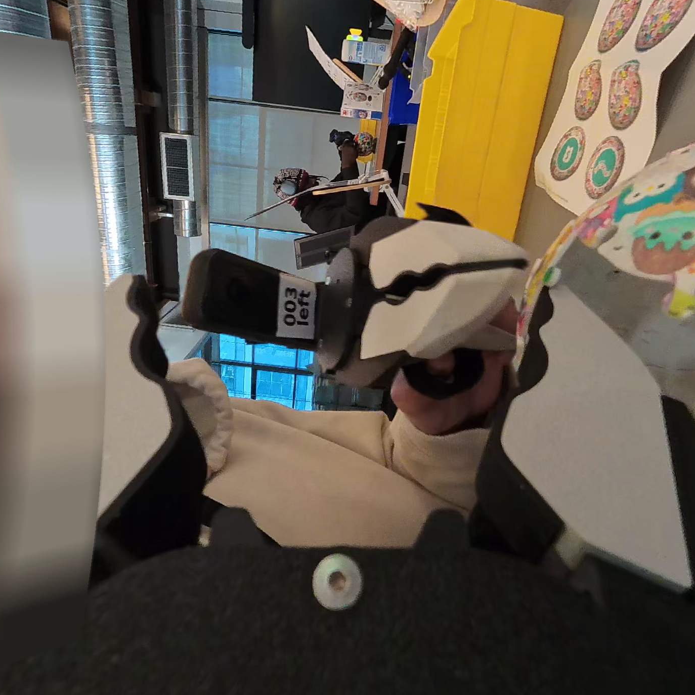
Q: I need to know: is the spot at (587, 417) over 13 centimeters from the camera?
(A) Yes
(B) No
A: (B) No
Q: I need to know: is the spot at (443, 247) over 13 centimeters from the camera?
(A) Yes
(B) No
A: (A) Yes
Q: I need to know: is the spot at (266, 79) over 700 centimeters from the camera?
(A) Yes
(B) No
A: (B) No
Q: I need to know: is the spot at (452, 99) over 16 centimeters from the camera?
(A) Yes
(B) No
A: (A) Yes
